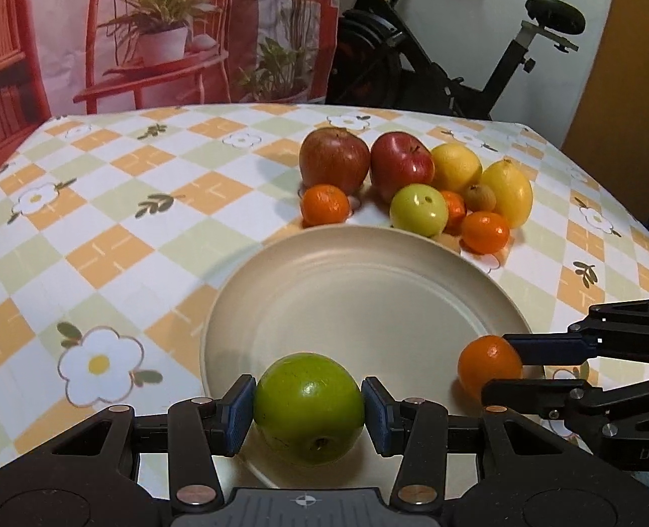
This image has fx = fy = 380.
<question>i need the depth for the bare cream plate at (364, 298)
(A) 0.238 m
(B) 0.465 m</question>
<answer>(A) 0.238 m</answer>
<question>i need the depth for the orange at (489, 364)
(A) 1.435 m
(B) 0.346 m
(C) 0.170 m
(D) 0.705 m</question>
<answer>(C) 0.170 m</answer>
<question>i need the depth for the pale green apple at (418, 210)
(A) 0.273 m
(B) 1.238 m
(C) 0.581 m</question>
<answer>(A) 0.273 m</answer>
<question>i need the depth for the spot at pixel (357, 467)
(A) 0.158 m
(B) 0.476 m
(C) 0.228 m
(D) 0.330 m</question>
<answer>(A) 0.158 m</answer>
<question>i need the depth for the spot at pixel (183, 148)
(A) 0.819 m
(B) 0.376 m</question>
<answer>(B) 0.376 m</answer>
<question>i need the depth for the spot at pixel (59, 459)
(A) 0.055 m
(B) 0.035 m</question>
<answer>(A) 0.055 m</answer>
